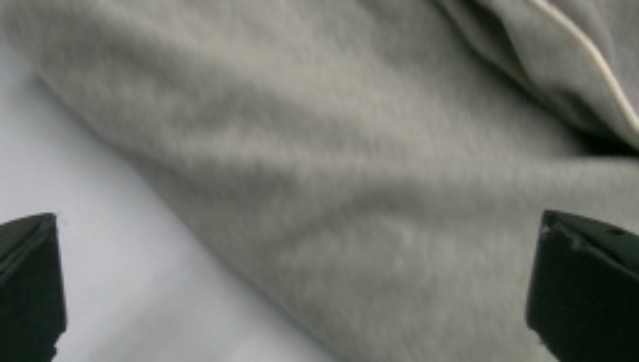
Compare the spot at pixel <490, 84> with the spot at pixel <246, 321>: which one is closer to the camera?
the spot at pixel <246, 321>
what is distance of the spot at pixel <209, 94> to the camera
I need it in mm.
153mm
Is the spot at pixel <123, 314> less than 60mm out from the lens?
no
Depth estimate for the spot at pixel <265, 270>, please. I need it in mm.
150mm
